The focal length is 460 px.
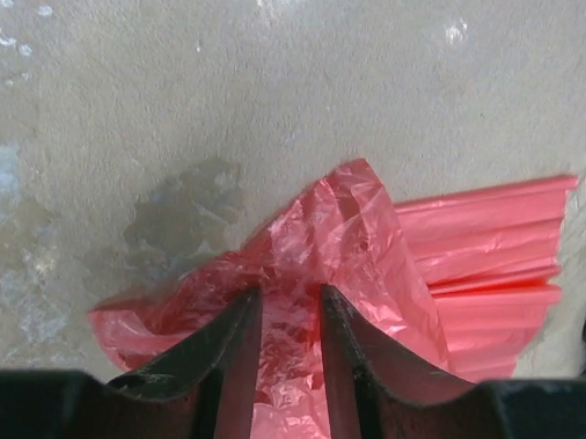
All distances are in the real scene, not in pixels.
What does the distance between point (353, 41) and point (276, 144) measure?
0.036 metres

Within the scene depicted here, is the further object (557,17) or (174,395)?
(557,17)

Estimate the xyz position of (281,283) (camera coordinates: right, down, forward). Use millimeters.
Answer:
(-4, 21, 149)

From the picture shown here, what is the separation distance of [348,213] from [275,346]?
0.053m

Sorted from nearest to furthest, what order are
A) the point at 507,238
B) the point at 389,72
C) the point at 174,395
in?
1. the point at 174,395
2. the point at 389,72
3. the point at 507,238

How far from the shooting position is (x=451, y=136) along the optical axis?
154 mm

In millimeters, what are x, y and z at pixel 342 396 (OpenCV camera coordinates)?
(10, 36, 91)

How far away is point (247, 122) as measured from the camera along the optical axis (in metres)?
0.130

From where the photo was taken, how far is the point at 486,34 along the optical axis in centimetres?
14.4

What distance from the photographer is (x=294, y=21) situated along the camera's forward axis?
12.4cm

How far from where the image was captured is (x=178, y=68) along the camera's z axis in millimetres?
119

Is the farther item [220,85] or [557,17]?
[557,17]

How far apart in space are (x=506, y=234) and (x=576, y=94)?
0.056 metres

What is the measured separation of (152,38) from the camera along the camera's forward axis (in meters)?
0.114

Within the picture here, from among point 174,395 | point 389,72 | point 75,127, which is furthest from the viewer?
point 389,72

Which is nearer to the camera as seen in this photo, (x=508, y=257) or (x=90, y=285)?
(x=90, y=285)

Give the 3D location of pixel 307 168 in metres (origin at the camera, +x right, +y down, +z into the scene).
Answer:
(0.004, -0.016, 0.141)

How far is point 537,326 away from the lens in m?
0.201

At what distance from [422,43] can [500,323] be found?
12.3cm

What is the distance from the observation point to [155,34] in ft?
0.375

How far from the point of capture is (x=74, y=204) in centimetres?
12.2

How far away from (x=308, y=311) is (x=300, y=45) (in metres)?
0.084

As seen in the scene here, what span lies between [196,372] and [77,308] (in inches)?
2.84
